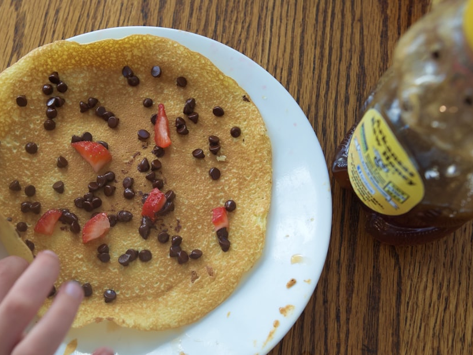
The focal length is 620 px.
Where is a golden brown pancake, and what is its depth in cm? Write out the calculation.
Position in the image: (177, 173)
Edges: (17, 62), (239, 280)
Span in the image = √((239 − 17)² + (280 − 62)²) = 311 px
Real span ≈ 20.9 cm
Distance = focal length × real span / span in the image = 620 × 20.9 / 311 = 41.7 cm
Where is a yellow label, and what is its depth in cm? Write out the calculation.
Position in the image: (382, 167)
Edges: (362, 117), (401, 214)
Span in the image = √((401 − 362)² + (214 − 117)²) = 105 px
Real span ≈ 5.7 cm
Distance = focal length × real span / span in the image = 620 × 5.7 / 105 = 33.7 cm
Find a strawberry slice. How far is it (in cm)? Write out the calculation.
Position in the image: (161, 128)
Edges: (160, 103), (163, 147)
Span in the image = √((163 − 160)² + (147 − 103)²) = 44 px
Real span ≈ 3.0 cm
Distance = focal length × real span / span in the image = 620 × 3.0 / 44 = 42.3 cm
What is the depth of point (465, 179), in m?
0.329
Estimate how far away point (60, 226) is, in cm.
41.0
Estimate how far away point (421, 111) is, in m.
0.311
